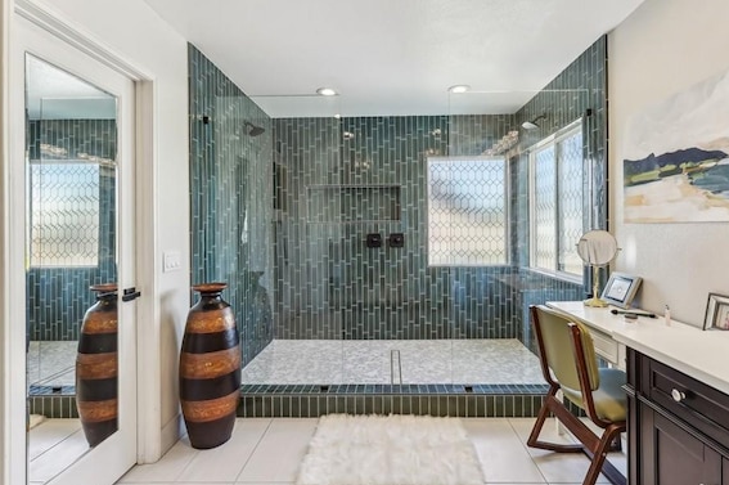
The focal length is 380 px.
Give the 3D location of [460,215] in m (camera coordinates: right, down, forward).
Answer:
(0.92, -0.26, 3.54)

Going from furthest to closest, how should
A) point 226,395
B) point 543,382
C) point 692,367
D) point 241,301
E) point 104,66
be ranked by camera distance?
point 241,301, point 543,382, point 226,395, point 104,66, point 692,367

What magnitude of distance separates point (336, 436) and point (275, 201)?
2.24m

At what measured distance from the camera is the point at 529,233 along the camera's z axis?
328 centimetres

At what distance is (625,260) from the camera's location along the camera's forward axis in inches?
87.1

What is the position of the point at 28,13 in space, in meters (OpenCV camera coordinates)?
(-1.22, -0.84, 1.41)

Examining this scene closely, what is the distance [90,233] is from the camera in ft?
5.92

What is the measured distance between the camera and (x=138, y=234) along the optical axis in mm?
2063

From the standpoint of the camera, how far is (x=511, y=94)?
307 centimetres

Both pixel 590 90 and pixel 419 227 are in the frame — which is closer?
pixel 590 90

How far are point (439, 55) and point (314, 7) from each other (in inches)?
37.2

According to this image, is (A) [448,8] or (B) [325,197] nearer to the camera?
(A) [448,8]

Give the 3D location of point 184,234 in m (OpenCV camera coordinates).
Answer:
(-1.11, -0.05, 2.39)

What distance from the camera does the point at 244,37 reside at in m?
2.35

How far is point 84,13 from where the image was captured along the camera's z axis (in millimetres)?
1621

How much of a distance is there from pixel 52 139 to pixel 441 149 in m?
3.21

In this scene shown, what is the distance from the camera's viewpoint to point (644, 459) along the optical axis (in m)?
1.30

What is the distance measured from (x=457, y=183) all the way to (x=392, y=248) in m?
0.99

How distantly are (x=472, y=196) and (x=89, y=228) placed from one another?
2855mm

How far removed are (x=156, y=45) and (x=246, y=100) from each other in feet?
4.02

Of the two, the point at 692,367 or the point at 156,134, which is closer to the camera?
the point at 692,367

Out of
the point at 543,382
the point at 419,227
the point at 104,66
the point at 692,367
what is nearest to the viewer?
the point at 692,367

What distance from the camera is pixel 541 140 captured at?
311 centimetres
